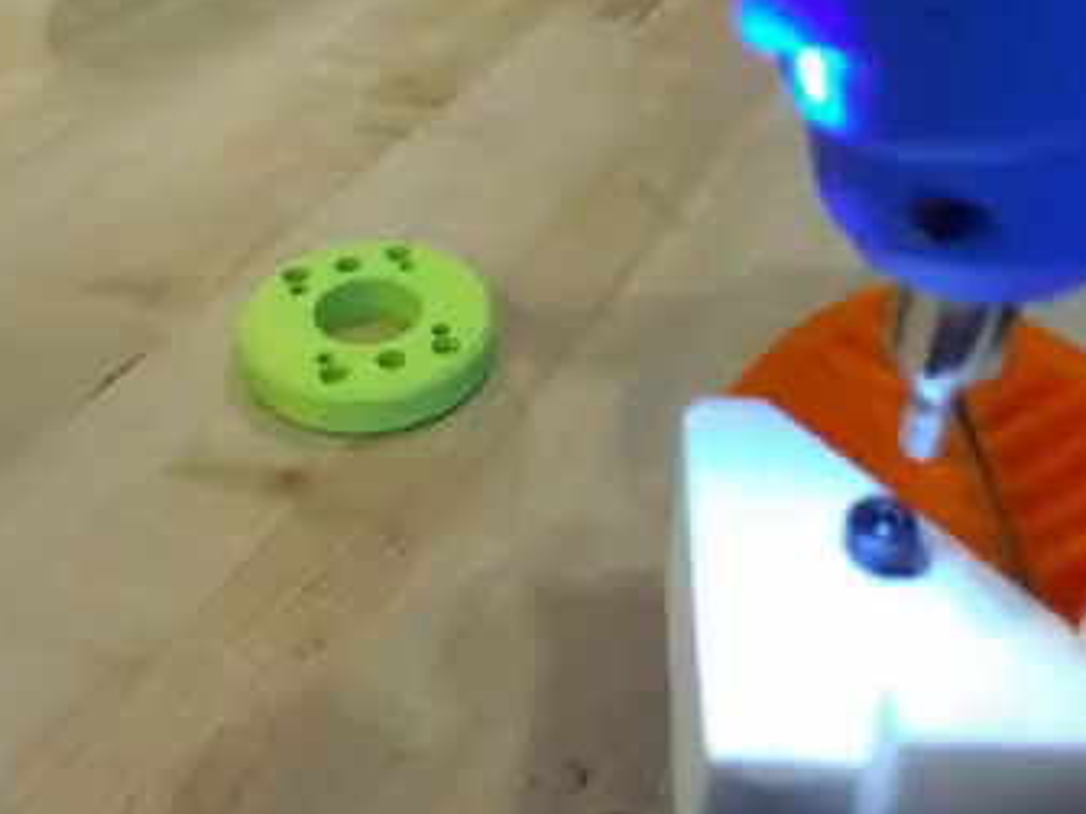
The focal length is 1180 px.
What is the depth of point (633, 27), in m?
0.665
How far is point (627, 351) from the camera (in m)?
0.436
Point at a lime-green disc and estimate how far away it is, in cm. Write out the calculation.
Location: (367, 319)
Opposite edges: (238, 337), (491, 337)
Apparent span = 491 - 238 = 253 px
Physical span ≈ 8.6 cm
Depth = focal length · physical span / apparent span = 1180 · 8.6 / 253 = 40.1 cm
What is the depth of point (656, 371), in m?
0.429
